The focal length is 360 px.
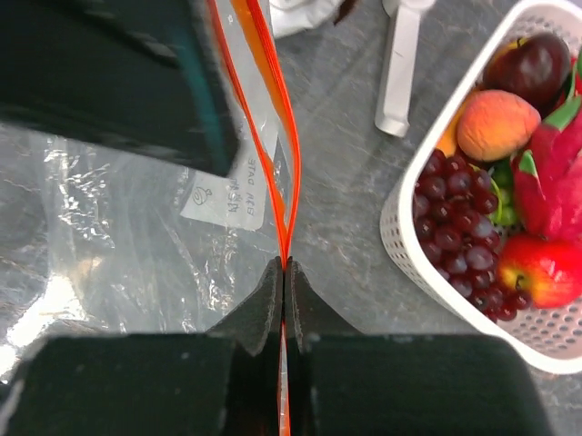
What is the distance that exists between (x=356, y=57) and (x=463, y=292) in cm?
27.4

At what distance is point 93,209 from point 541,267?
40.5 cm

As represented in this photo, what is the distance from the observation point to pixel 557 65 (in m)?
0.325

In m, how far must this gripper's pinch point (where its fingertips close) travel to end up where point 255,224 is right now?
0.193

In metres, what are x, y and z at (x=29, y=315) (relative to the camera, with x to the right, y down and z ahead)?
(-0.208, 0.078, 0.282)

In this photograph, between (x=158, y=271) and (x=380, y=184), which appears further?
(x=380, y=184)

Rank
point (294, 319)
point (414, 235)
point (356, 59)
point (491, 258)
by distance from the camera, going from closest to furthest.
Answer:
point (294, 319)
point (414, 235)
point (491, 258)
point (356, 59)

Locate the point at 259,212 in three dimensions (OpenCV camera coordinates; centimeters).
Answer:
(-2.8, -0.7, 34.2)

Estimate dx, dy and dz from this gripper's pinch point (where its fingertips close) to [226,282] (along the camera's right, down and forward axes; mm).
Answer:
(-55, 37, 174)

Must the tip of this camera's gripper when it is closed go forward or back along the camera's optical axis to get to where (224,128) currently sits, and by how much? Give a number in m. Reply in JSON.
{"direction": "back", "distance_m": 0.048}

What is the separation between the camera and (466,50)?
17.41 inches

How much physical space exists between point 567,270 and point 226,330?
355 millimetres

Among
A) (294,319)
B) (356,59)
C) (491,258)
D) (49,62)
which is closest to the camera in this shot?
(49,62)

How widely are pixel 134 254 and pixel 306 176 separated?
0.178 metres

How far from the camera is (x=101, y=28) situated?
0.070 m

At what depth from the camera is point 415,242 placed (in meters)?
0.277

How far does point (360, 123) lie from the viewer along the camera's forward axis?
0.386 metres

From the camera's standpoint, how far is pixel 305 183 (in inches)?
14.13

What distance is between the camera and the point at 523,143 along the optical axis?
32.1 cm

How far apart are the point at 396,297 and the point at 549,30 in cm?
34.4

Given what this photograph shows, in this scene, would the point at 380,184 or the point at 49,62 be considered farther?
the point at 380,184

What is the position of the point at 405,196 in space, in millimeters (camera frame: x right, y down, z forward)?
(92, -18, 283)

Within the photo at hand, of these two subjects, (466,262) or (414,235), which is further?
(466,262)

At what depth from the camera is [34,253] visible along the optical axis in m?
0.290

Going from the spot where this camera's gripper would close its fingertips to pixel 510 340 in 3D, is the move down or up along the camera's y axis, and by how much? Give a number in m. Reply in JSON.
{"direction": "down", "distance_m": 0.076}

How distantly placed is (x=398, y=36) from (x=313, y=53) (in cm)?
9.9

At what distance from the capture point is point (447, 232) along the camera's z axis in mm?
294
